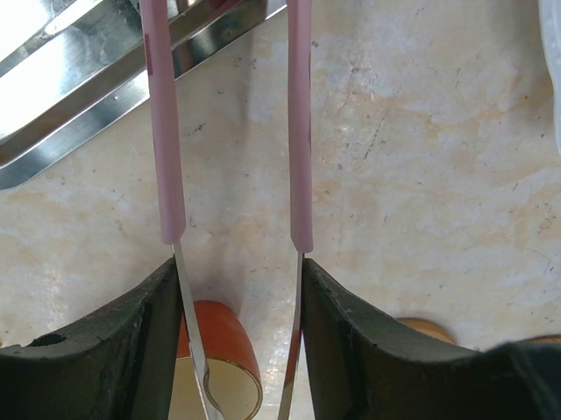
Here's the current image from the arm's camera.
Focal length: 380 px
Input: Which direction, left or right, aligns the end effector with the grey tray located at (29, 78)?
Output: left
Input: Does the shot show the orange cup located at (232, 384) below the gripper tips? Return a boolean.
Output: true
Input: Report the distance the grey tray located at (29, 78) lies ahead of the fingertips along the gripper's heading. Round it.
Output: approximately 7 centimetres
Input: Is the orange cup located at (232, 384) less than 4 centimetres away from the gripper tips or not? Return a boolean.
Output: false
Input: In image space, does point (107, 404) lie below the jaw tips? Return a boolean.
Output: true
